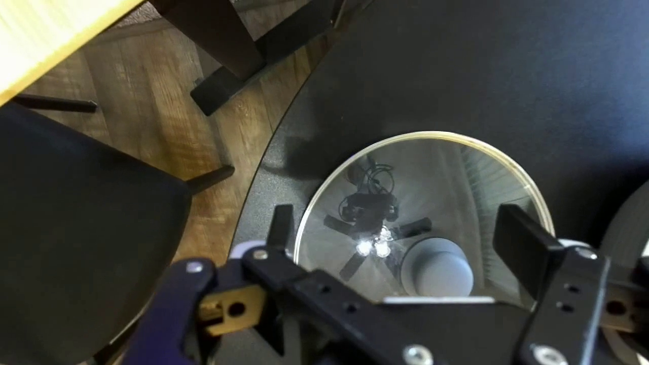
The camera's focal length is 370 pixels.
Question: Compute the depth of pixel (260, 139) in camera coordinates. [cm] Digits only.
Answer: 116.8

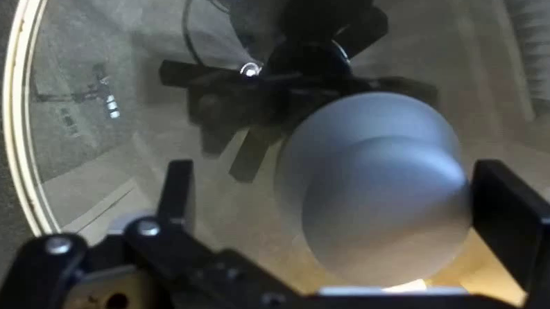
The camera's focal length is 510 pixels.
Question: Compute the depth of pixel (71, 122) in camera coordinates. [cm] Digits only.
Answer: 20.5

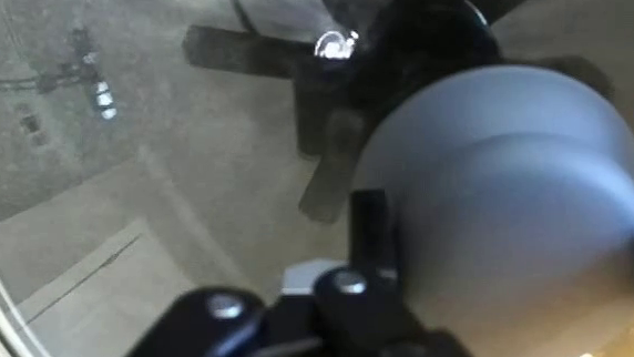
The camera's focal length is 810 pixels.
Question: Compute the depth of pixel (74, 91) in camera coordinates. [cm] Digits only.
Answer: 21.4

